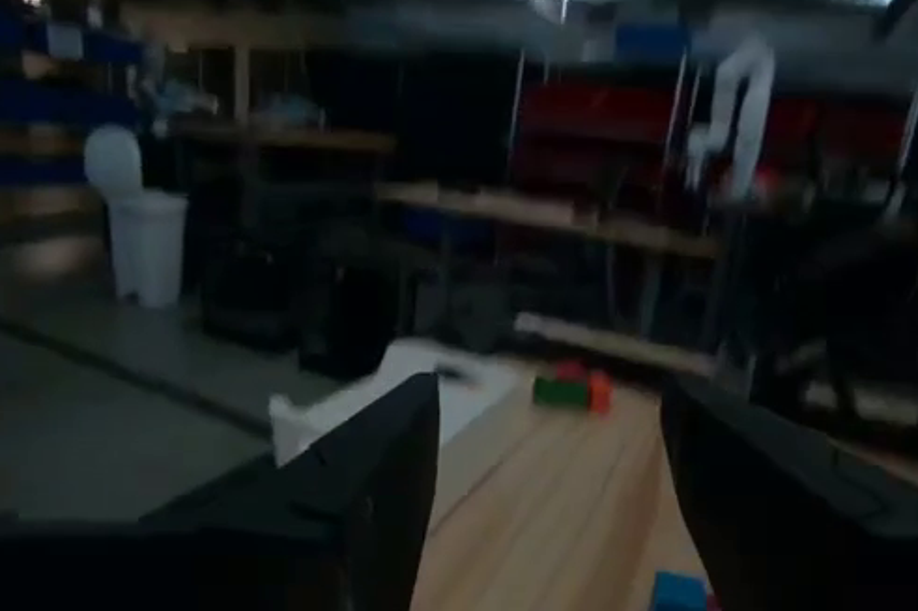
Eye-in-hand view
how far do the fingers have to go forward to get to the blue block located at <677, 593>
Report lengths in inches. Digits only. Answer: 7.8
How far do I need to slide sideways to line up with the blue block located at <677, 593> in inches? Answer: 4.0 to the right
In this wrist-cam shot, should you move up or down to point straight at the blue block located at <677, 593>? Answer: down
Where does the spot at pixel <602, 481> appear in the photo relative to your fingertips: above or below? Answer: below
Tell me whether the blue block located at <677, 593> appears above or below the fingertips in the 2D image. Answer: below
